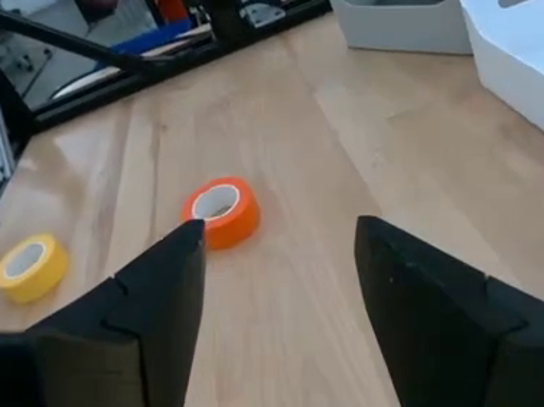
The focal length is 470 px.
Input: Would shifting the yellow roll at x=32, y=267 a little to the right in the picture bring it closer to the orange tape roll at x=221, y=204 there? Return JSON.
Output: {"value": "yes"}
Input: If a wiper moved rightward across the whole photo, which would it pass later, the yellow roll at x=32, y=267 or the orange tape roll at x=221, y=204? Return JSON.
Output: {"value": "the orange tape roll"}
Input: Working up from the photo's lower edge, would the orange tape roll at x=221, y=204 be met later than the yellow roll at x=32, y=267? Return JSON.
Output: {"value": "yes"}
